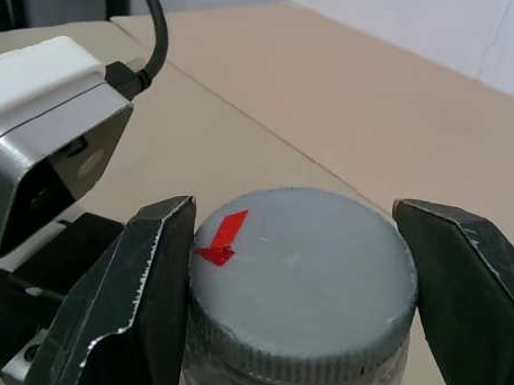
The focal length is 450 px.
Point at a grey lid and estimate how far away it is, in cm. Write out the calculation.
Position in the image: (294, 279)
Endpoints: (191, 287), (416, 287)
Size in pixels = 416 − 191 = 225 px
True size ≈ 4.2 cm
Depth = focal length × true size ÷ size in pixels = 450 × 4.2 ÷ 225 = 8.4 cm
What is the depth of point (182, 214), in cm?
8.9
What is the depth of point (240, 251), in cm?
8.9
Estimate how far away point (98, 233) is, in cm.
15.1
